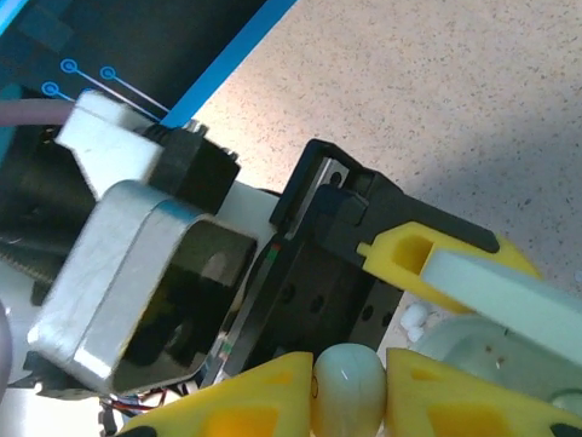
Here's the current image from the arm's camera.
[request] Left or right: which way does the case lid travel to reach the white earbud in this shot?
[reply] Left.
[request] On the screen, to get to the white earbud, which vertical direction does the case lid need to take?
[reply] Down.
